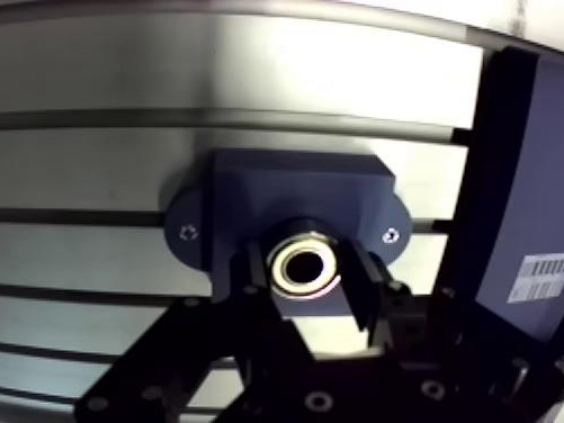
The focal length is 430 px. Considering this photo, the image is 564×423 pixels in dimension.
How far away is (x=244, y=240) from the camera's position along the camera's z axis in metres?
0.181

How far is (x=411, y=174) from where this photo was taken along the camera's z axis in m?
0.205

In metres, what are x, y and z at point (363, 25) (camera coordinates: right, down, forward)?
(0.036, -0.079, 0.170)

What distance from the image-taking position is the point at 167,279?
0.215 metres

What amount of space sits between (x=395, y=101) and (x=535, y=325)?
0.202 meters

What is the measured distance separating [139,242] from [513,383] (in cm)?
17.2

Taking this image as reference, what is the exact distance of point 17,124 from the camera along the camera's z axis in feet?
0.563

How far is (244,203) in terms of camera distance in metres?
0.173

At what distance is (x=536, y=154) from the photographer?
20.2 cm

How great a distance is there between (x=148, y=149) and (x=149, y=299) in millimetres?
88

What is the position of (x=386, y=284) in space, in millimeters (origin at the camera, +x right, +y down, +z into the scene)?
(36, 24, 142)

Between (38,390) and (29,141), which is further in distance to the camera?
(38,390)

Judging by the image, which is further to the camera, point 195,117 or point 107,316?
point 107,316

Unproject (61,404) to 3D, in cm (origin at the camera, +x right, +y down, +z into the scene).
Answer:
(-15.5, 14.0, 25.8)

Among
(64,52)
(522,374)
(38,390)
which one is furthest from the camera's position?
(38,390)

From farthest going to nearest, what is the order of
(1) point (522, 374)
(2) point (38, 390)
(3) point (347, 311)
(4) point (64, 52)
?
(2) point (38, 390) → (3) point (347, 311) → (4) point (64, 52) → (1) point (522, 374)

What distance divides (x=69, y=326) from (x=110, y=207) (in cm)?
8.7

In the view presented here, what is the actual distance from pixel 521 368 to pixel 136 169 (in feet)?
0.554

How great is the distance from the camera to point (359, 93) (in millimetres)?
182

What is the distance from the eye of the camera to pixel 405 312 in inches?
4.77

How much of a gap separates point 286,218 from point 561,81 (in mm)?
162

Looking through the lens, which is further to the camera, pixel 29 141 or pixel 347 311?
pixel 347 311

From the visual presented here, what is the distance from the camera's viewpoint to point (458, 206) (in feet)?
0.719
